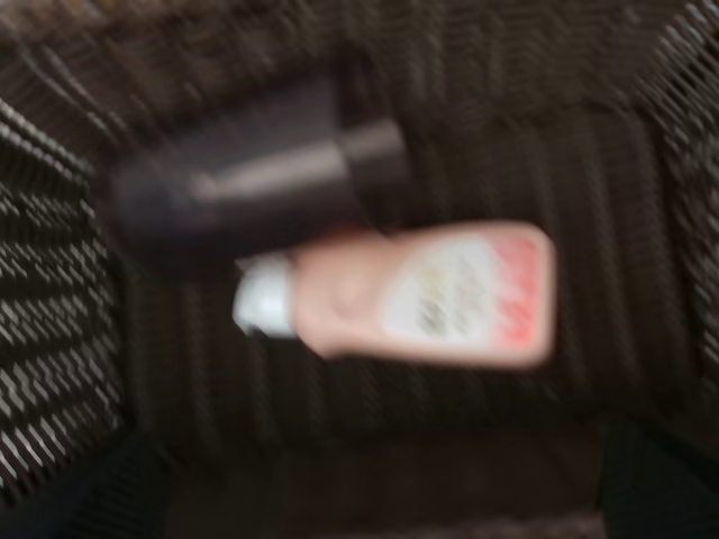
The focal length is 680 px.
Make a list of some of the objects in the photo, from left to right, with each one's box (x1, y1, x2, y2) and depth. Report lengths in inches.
1. dark wicker basket: [0, 0, 719, 539]; 10.9 in
2. black plastic bottle: [94, 60, 410, 278]; 9.0 in
3. pink lotion bottle: [234, 222, 556, 368]; 9.3 in

